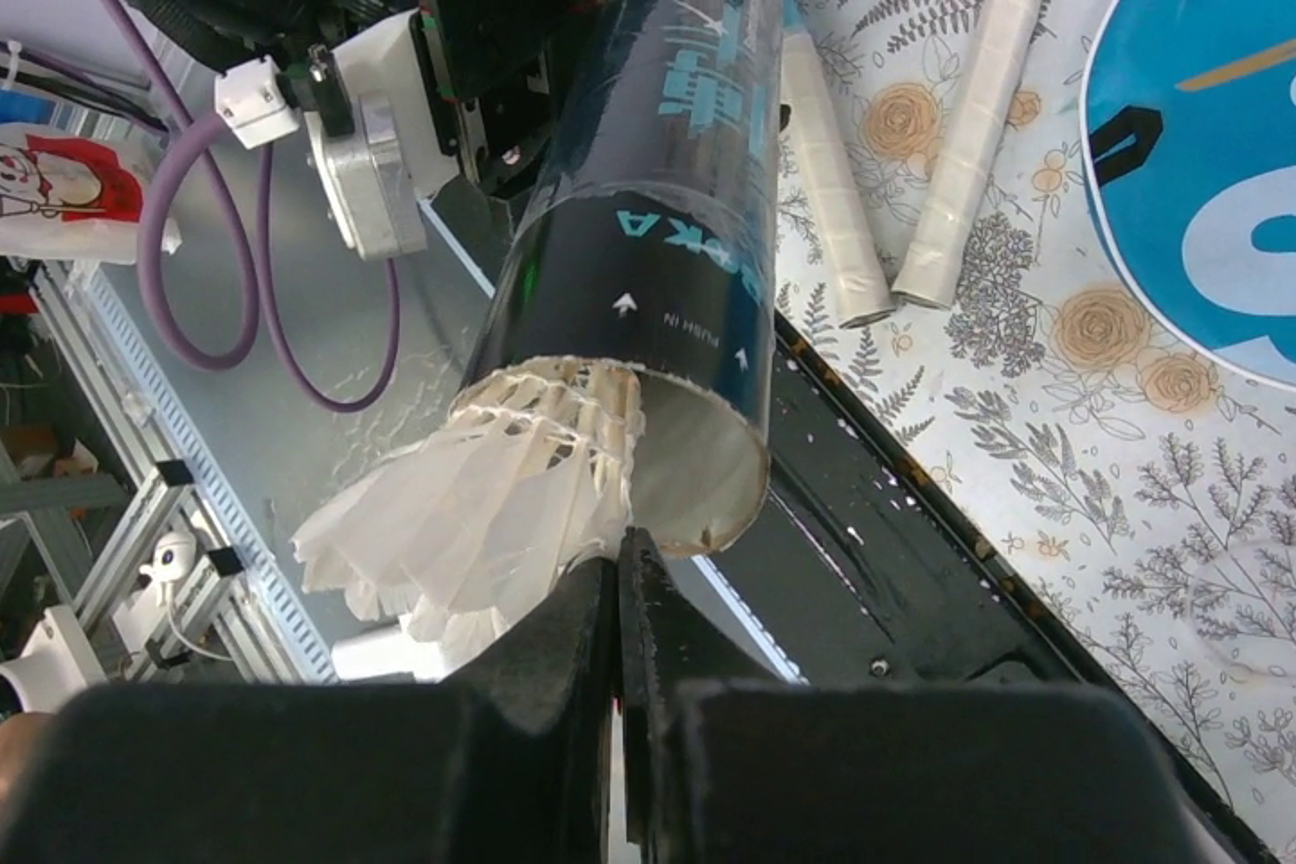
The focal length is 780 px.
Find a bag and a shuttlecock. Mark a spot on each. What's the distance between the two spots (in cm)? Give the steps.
Bag: at (18, 189), depth ≈ 60.6 cm
Shuttlecock: at (449, 539), depth ≈ 12.8 cm
Difference in the image plane ≈ 49.6 cm
Depth difference = 60.6 - 12.8 = 47.8 cm
Distance = √(difference in the image plane² + depth difference²) = √(49.6² + 47.8²) = 68.9 cm
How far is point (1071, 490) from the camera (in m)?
0.387
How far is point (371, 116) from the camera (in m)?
0.235
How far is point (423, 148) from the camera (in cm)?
27.7
